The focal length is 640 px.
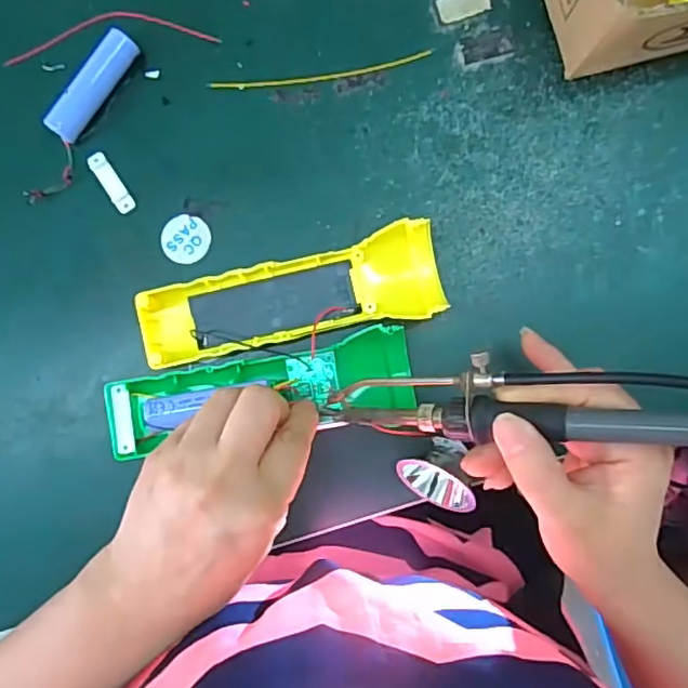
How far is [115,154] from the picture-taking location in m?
0.364

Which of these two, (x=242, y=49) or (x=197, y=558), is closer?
(x=197, y=558)

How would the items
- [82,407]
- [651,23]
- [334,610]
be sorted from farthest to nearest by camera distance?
[82,407] → [651,23] → [334,610]

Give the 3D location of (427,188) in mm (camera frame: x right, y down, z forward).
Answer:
(48, -89, 364)

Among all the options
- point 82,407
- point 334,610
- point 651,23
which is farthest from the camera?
point 82,407

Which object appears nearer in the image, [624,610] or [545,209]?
[624,610]

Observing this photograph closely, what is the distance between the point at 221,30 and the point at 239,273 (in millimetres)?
145

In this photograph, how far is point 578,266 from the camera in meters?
0.363

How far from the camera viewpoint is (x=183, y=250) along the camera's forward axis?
36.3 centimetres

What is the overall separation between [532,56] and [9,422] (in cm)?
36.4

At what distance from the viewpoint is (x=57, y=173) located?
1.192ft

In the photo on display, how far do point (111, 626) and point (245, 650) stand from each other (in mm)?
67

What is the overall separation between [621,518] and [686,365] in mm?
137

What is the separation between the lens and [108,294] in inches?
14.17

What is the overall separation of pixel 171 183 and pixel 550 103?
22.3cm

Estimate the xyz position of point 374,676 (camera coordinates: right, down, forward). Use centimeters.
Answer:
(1.1, 11.9, 22.7)

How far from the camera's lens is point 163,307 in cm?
35.1

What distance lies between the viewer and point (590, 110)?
36.7 cm

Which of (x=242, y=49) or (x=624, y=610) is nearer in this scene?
(x=624, y=610)

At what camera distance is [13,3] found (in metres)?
0.367

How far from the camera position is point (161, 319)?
0.352 m

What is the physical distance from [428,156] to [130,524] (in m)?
0.250

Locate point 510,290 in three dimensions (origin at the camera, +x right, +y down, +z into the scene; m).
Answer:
(0.094, -0.030, 0.363)
